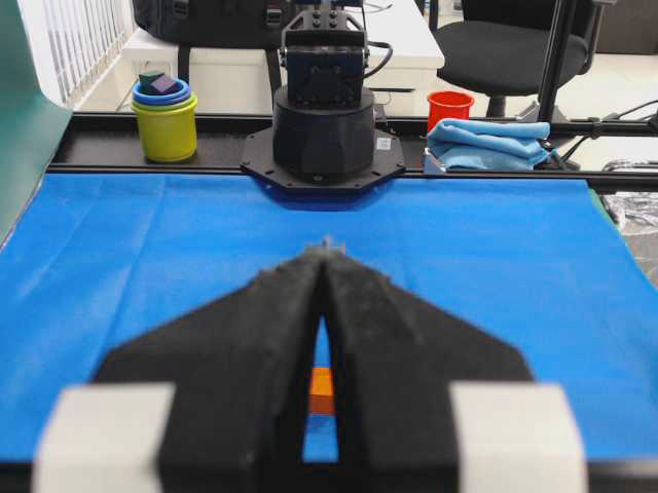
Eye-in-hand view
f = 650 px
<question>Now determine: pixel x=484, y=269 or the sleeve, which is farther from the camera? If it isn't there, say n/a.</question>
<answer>n/a</answer>
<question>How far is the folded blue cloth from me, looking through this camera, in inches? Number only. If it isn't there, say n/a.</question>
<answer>30.9</answer>
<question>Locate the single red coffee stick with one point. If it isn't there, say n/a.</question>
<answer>n/a</answer>
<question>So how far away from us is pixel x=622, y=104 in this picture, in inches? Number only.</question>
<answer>99.8</answer>
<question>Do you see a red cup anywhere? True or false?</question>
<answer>True</answer>
